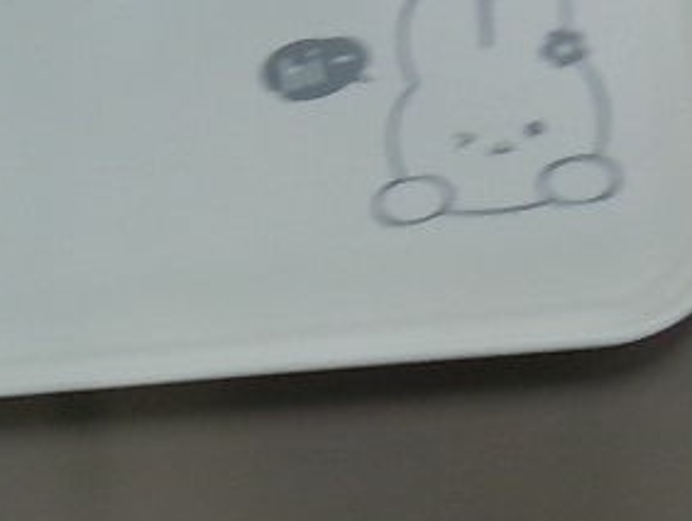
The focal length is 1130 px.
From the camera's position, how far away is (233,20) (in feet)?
1.02

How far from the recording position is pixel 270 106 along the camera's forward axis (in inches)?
11.94

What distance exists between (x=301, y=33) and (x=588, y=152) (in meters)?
0.08

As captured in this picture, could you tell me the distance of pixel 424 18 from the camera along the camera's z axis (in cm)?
29.8

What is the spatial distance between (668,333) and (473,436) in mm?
53

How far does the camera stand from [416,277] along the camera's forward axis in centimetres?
28.7

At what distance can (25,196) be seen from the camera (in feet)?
1.03

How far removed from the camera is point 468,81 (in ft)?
0.96

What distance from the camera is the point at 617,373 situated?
274 mm

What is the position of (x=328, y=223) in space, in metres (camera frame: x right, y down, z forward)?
(-0.004, -0.009, 0.294)

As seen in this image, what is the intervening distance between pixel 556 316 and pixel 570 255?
16mm

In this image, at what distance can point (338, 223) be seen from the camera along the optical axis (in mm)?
294

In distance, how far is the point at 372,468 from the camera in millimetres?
283

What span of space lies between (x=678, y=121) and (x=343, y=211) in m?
0.09

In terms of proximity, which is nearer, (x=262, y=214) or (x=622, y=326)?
(x=622, y=326)

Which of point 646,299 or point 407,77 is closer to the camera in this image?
point 646,299

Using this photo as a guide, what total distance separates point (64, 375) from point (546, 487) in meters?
0.13

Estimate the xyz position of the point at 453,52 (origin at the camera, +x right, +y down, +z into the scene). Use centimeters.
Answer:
(2.7, -5.2, 29.4)

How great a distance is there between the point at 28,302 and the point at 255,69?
3.47 inches

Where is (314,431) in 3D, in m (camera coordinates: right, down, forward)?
(-0.008, 0.044, 0.288)
